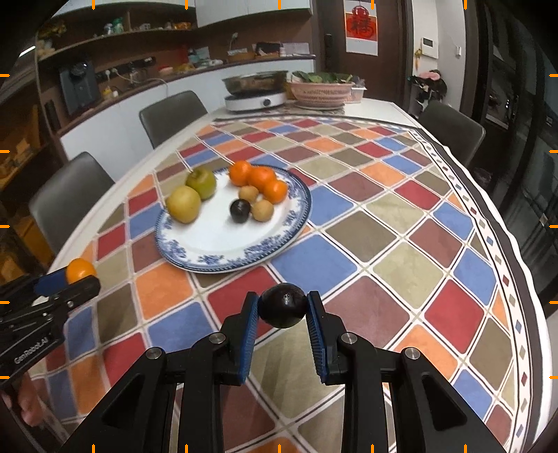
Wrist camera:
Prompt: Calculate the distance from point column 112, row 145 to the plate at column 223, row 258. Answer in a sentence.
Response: A straight line from point column 112, row 145 to the plate at column 223, row 258 would be 107.2 cm long.

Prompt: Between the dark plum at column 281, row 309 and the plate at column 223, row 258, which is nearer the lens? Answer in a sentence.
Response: Of the plate at column 223, row 258 and the dark plum at column 281, row 309, the lower depth value goes to the dark plum.

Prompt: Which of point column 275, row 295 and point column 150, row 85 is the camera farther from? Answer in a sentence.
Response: In terms of distance to the camera, between point column 275, row 295 and point column 150, row 85 the larger belongs to point column 150, row 85.

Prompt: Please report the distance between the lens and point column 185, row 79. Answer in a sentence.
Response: Point column 185, row 79 lies at roughly 112.9 cm from the camera.

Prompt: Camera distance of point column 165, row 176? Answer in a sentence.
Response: Point column 165, row 176 has a depth from the camera of 39.9 cm.

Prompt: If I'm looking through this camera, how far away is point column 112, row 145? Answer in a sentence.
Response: The camera's distance to point column 112, row 145 comes out to 74.9 cm.

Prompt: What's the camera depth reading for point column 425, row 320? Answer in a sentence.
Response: In camera coordinates, point column 425, row 320 has a depth of 16.3 cm.

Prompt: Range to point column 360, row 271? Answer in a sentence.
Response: In this image, the depth of point column 360, row 271 is roughly 21.0 cm.

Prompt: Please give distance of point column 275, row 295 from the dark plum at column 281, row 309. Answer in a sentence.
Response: Going straight from point column 275, row 295 to the dark plum at column 281, row 309 covers 0.8 cm.

